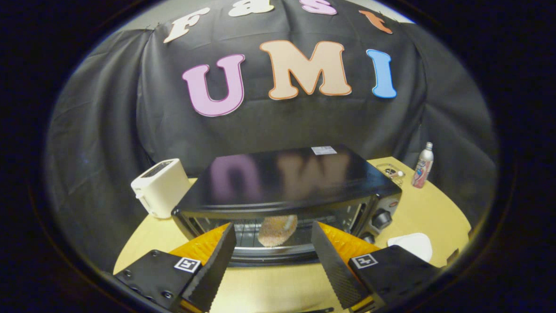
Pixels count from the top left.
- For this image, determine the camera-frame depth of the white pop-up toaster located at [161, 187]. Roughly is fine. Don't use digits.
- three hundred fifty-nine millimetres
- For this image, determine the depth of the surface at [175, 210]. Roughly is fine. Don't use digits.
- one hundred sixty-one millimetres
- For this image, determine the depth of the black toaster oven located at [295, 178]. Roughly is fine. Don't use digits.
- two hundred twenty-five millimetres
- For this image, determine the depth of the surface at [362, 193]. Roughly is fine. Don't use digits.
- one hundred sixty-eight millimetres
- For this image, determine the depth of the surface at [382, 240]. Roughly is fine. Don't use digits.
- two hundred forty-eight millimetres
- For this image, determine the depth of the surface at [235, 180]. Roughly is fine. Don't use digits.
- two hundred thirty-one millimetres
